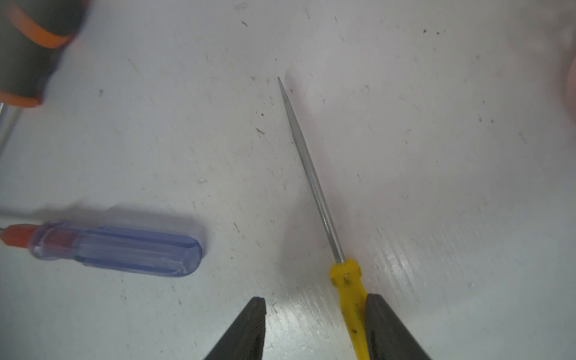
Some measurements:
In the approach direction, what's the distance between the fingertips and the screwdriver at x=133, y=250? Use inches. Approximately 0.6 in.
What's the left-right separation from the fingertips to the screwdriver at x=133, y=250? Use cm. 8.8 cm to the left.
